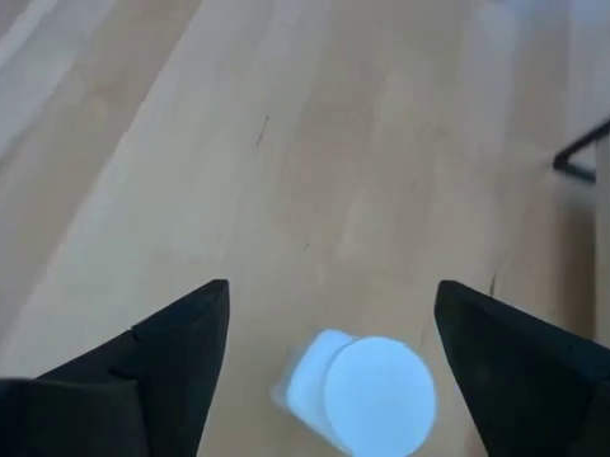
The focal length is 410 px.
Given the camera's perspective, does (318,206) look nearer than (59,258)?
No

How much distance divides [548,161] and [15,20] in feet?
1.223

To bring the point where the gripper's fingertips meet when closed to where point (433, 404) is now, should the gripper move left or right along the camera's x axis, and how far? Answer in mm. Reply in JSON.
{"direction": "right", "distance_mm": 36}

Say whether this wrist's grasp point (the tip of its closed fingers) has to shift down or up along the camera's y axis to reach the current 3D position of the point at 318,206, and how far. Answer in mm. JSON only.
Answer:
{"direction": "up", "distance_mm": 34}

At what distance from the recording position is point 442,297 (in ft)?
0.331

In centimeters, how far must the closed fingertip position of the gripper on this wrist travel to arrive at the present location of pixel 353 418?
4.7

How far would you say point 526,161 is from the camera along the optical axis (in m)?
0.298

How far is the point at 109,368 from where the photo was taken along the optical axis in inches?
2.39

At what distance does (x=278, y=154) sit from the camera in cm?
25.9

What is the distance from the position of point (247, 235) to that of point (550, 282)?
196 millimetres

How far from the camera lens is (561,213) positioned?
0.287 m

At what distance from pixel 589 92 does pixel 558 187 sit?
0.346 ft

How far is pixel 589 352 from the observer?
0.067m

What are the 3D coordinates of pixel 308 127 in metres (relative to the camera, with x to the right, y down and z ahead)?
(0.002, -0.066, 0.270)

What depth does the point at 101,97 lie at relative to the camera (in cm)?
24.8

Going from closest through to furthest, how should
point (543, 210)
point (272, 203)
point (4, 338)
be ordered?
point (4, 338)
point (272, 203)
point (543, 210)

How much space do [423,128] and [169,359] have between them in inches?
10.27

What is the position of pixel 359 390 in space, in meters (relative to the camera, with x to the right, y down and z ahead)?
(0.018, 0.053, 0.135)

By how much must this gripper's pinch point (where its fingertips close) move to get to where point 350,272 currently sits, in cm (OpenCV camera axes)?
(1.9, 0.5, 13.1)

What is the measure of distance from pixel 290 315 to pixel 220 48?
18.5 cm

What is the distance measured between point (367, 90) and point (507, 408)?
0.252m

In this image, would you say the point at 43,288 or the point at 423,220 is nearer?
the point at 43,288

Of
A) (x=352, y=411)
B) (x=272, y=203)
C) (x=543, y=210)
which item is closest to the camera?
(x=352, y=411)

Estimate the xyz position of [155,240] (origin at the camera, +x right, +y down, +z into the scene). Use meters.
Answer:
(-0.082, 0.007, 0.224)

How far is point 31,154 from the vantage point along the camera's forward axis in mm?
226

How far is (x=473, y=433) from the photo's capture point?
0.727ft

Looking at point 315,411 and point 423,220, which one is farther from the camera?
point 423,220
